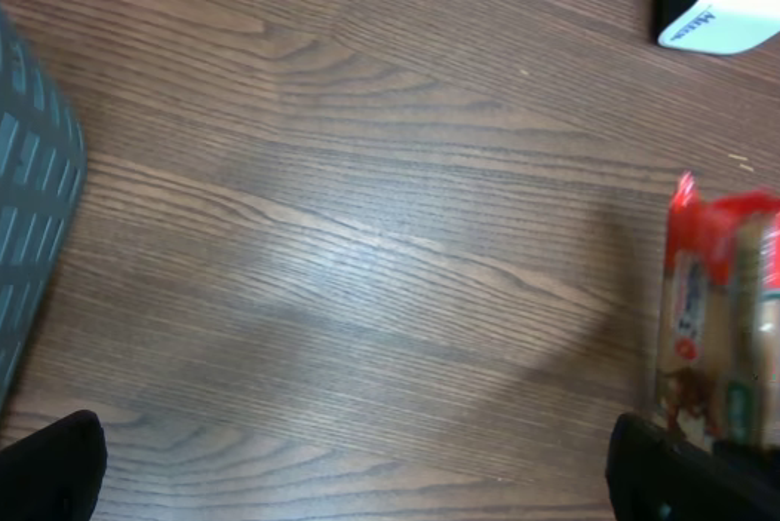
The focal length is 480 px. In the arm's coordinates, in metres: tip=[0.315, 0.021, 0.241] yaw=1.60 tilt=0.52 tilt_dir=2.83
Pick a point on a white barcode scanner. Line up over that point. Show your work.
White barcode scanner: pixel (712, 27)
Going straight down, the gripper lands at: (282, 326)
Gap right in the image ≈ 0.323 m
Gap up in the image ≈ 0.231 m
Image right, in the arm's axes = (cos(yaw), sin(yaw)) = (cos(1.60), sin(1.60)) = (-0.029, 1.000)
Image up, in the arm's axes = (-sin(yaw), cos(yaw)) = (-1.000, -0.029)
Move = gap right · image right + gap up · image up = 0.323 · (-0.029, 1.000) + 0.231 · (-1.000, -0.029) = (-0.240, 0.316) m
Goal = tip + move = (0.315, 0.021) + (-0.240, 0.316) = (0.075, 0.337) m
Distance to move = √((-0.240)² + 0.316²) = 0.397 m
Already lined up (within 0.02 m)? 0.397 ≥ 0.02, so no
